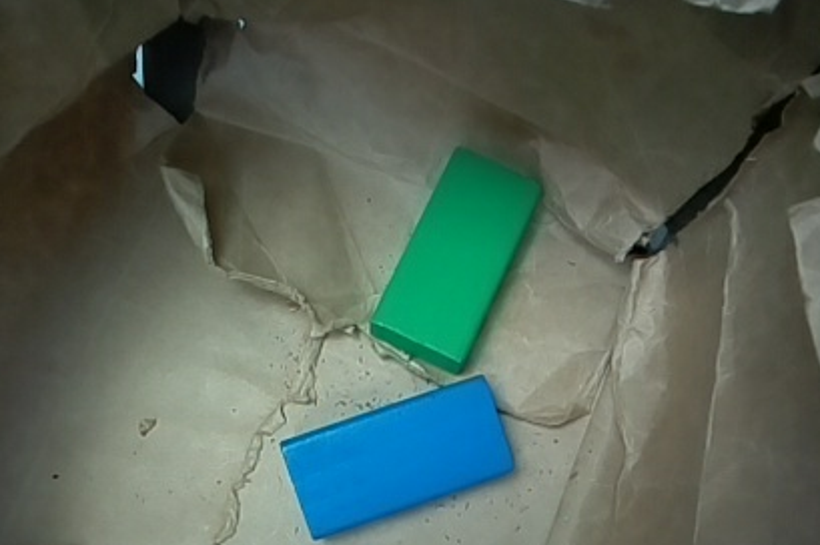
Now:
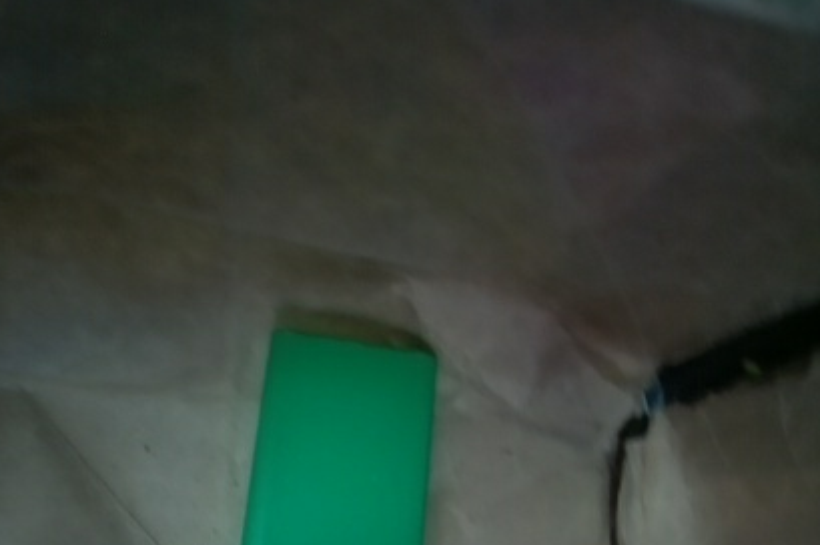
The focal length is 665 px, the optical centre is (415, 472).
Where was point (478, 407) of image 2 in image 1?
[563, 232]
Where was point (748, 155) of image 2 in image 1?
[683, 78]
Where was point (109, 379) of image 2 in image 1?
[361, 155]
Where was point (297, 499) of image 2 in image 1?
[439, 237]
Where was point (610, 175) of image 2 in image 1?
[632, 82]
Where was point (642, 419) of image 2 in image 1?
[645, 247]
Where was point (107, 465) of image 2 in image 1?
[345, 202]
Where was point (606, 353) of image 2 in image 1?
[638, 204]
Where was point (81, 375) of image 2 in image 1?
[347, 149]
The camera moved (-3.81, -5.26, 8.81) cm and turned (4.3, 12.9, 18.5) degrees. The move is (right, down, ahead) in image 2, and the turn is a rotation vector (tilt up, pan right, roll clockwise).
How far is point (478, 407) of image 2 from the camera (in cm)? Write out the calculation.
Same point in image 1: (563, 232)
Lens distortion: small
Corrected for the turn = (563, 232) rotated by (-4.3, -12.9, -18.5) degrees = (339, 279)
Parallax in x = 339 - 478 = -139 px
Pixels from centre = 339 - 415 = -76 px
Depth = (focal length * move right - pixels from centre * move ahead) / parallax = (665 * (-3.81) - (-76) * 8.81) / (-139) = (-2533.65 - (-669.56)) / (-139) = -1864.09 / (-139) = 13.4 cm
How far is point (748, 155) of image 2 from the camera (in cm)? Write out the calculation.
Same point in image 1: (683, 78)
Lens distortion: too large to triangulate
Depth ≈ 6.8 cm
